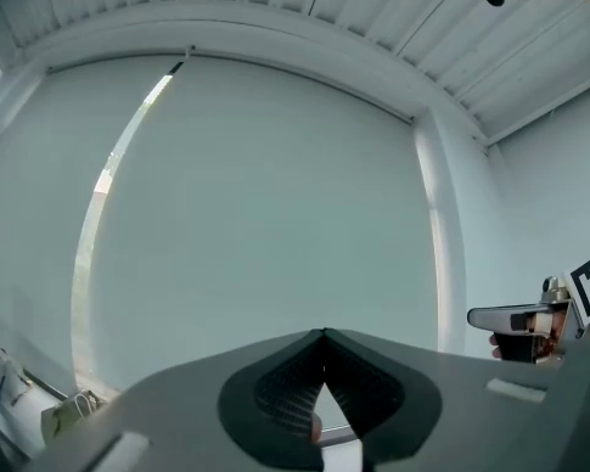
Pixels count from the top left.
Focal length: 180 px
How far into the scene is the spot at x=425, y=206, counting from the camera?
0.965 metres
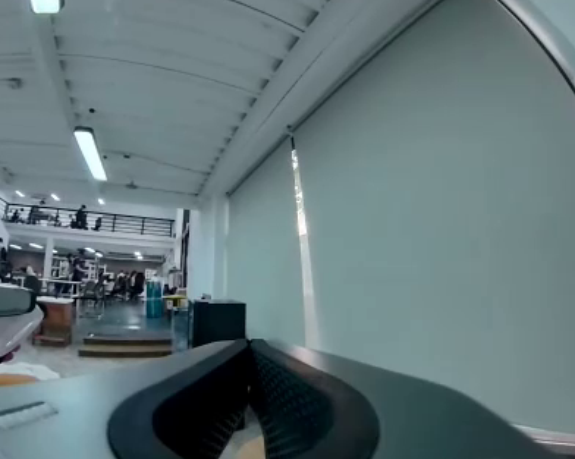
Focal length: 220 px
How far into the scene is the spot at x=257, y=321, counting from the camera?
2.220 metres
